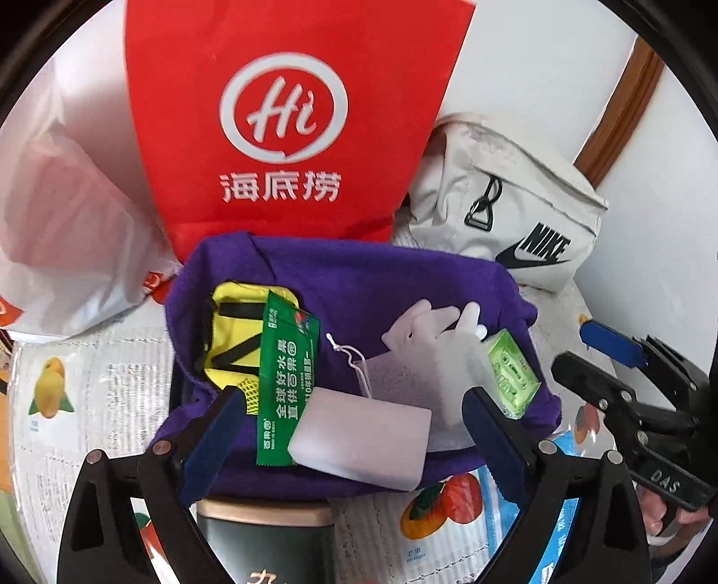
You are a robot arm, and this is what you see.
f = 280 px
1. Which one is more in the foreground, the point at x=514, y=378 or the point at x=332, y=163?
point at x=332, y=163
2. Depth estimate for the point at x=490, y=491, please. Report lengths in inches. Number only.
7.1
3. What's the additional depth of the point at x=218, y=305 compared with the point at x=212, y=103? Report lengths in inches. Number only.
3.2
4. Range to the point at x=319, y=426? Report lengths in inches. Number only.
5.9
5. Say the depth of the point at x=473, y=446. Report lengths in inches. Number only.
7.2
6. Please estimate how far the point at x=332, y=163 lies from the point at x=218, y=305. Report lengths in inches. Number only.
5.6
